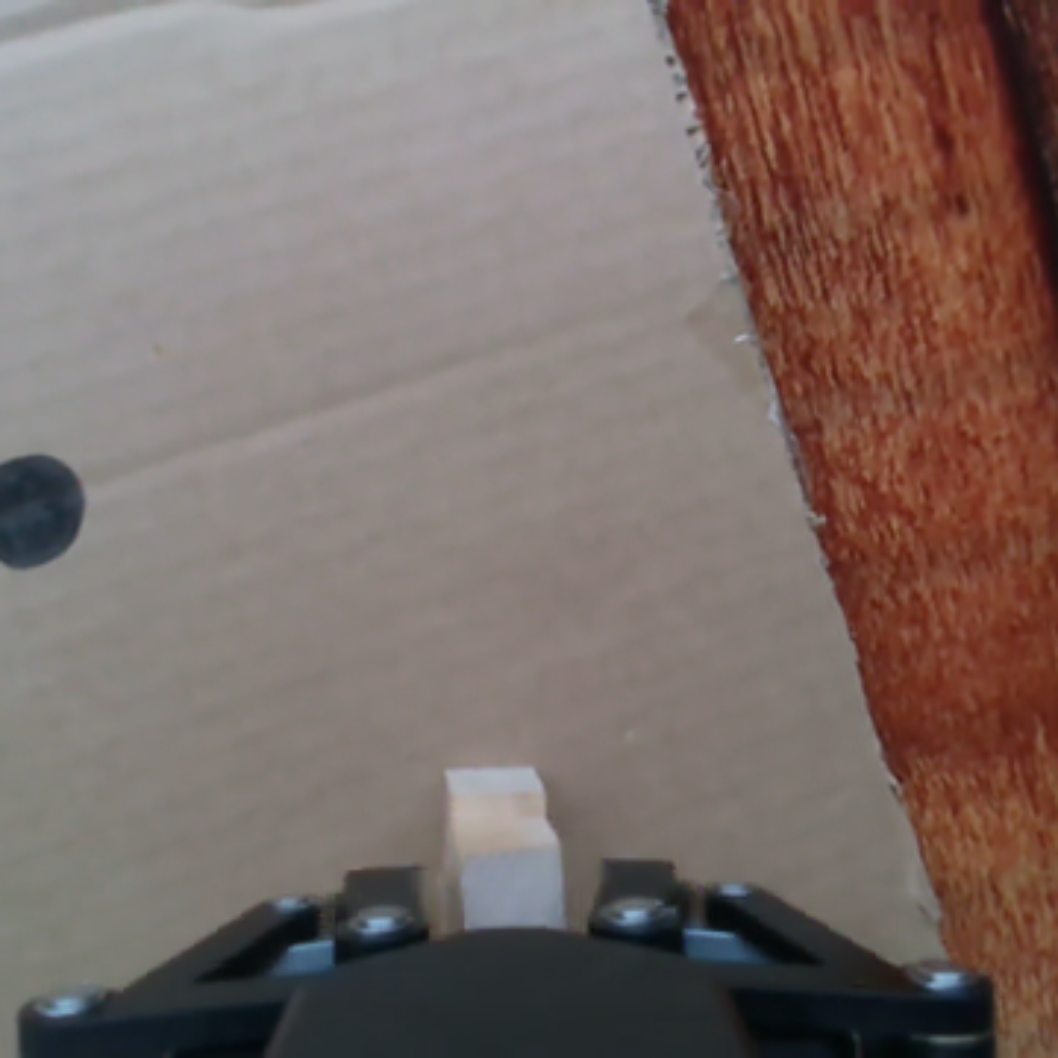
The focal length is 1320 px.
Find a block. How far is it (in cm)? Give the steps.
Position in the image: (501, 847)
Opposite edges: (445, 849), (559, 849)
Apparent size = 559 - 445 = 114 px
Physical size: about 2.3 cm
Distance = focal length * physical size / apparent size = 1320 * 2.3 / 114 = 26.6 cm
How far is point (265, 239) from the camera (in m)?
0.272
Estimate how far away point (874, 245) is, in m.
0.300
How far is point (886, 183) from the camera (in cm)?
29.9
